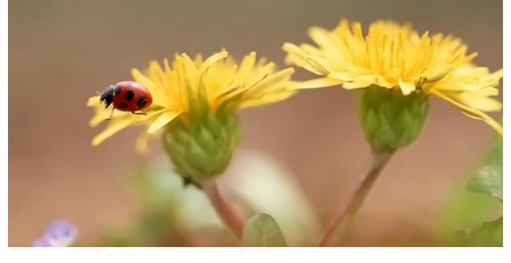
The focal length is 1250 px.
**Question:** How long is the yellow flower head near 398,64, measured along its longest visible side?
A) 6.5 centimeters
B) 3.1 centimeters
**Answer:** B

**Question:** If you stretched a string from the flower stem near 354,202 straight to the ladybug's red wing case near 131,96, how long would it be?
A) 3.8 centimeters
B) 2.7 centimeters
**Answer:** A

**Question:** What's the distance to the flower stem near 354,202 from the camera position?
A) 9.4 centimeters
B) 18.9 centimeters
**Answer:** B

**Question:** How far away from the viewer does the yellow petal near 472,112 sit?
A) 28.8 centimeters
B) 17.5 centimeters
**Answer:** B

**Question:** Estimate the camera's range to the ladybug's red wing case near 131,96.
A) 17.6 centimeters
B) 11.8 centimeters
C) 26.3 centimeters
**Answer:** A

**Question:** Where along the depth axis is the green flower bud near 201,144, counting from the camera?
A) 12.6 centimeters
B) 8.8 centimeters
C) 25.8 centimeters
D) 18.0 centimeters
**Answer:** D

